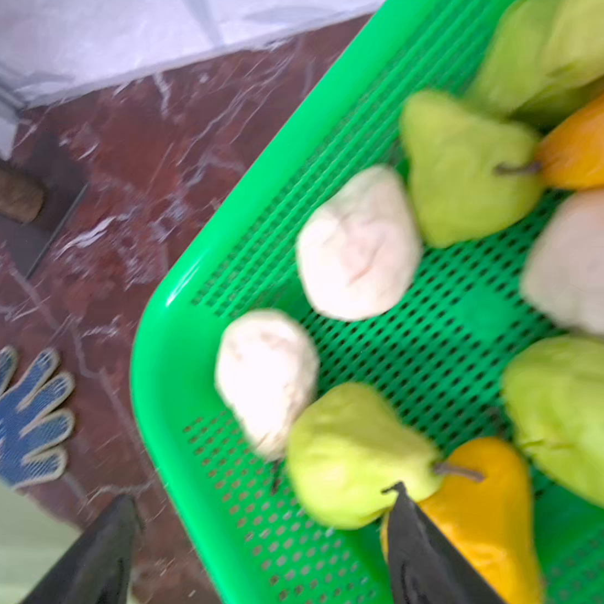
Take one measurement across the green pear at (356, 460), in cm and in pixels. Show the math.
True size: about 7.1 cm
Opposite edges: (300, 504), (403, 424)
Apparent size = sqrt((403 - 300)^2 + (504 - 424)^2) = 130 px
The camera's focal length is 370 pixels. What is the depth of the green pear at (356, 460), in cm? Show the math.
Distance = focal length * true size / apparent size = 370 * 7.1 / 130 = 20.2 cm
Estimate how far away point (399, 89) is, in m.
0.222
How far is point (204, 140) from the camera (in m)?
0.378
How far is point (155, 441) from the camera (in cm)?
22.0
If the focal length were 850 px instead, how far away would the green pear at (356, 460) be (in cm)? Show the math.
Distance = focal length * true size / apparent size = 850 * 7.1 / 130 = 46.4 cm
